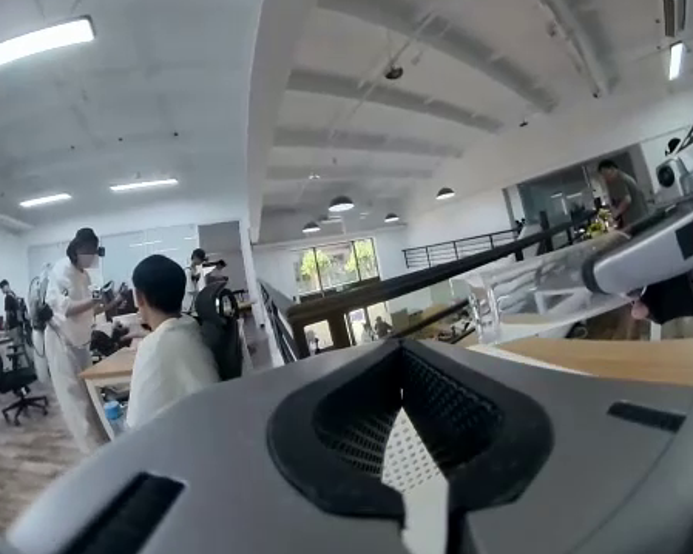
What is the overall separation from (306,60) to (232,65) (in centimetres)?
94.4

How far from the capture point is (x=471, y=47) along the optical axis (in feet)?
6.139

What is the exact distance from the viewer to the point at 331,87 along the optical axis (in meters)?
2.747

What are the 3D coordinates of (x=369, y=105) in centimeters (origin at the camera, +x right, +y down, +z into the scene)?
(28.5, -290.6, 332.2)

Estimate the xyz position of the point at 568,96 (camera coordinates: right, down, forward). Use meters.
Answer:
(4.628, -3.722, 2.575)

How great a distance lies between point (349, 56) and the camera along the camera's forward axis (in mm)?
2230

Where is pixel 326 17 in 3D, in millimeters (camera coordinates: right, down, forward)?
(-392, -2684, 1596)

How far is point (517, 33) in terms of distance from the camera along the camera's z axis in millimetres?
1444

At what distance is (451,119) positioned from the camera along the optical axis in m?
3.685

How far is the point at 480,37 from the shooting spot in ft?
5.498

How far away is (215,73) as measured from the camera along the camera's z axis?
2140 mm

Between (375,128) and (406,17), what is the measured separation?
2.660m

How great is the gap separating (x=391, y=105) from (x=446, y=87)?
105.6 centimetres

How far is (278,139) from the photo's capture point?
3.879 m

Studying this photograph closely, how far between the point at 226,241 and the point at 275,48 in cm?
461.5

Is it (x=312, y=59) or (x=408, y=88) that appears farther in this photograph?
(x=408, y=88)

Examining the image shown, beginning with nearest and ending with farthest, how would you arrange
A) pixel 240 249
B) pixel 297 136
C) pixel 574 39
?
1. pixel 574 39
2. pixel 297 136
3. pixel 240 249

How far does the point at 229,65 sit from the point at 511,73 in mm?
4290

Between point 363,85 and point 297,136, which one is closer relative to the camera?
point 363,85

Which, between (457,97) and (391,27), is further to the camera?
(457,97)

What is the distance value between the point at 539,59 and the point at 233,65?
4488 millimetres

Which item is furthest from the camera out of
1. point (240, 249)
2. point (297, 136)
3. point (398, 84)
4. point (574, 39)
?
point (240, 249)

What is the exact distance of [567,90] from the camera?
2391 mm
